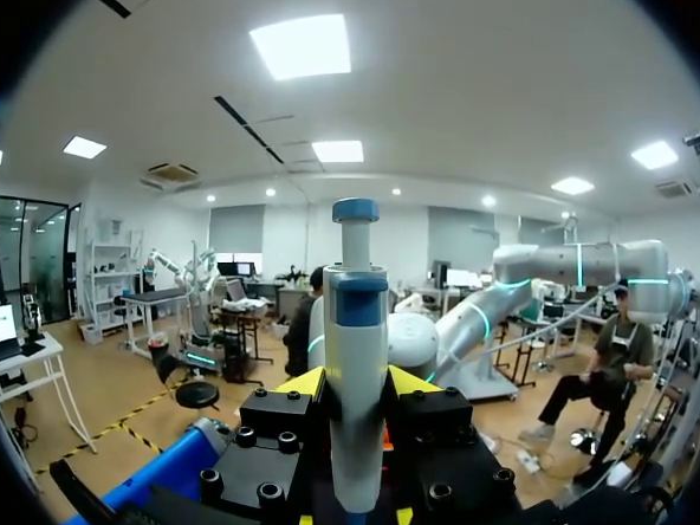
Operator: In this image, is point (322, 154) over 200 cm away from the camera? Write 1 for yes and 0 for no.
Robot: 1
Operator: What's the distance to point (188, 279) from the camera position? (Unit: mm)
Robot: 2755 mm
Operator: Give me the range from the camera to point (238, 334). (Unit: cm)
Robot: 246.3 cm
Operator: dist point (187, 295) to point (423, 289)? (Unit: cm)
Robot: 427.9 cm
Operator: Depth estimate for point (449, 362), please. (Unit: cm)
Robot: 42.8 cm
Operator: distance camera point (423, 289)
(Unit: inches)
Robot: 197.9 in
